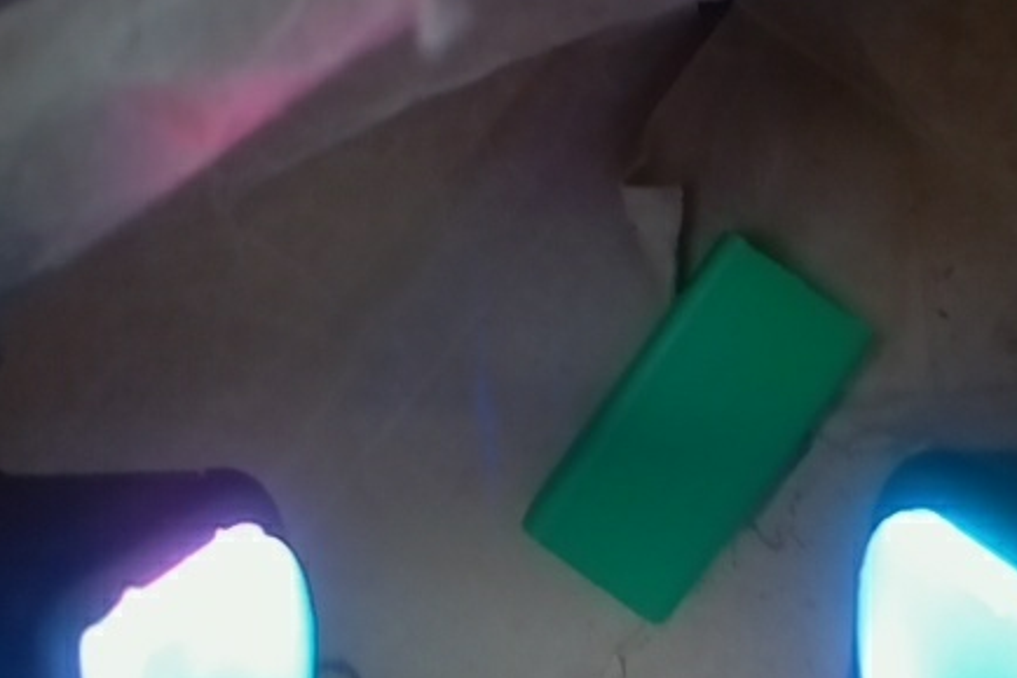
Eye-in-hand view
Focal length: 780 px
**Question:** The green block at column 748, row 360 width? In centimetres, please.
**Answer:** The physical width of the green block at column 748, row 360 comes out to 3 cm.

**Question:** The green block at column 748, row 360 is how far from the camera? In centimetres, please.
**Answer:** In this image, the depth of the green block at column 748, row 360 is roughly 13 cm.

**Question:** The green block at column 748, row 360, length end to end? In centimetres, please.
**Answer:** The longest visible dimension of the green block at column 748, row 360 is 6 cm.

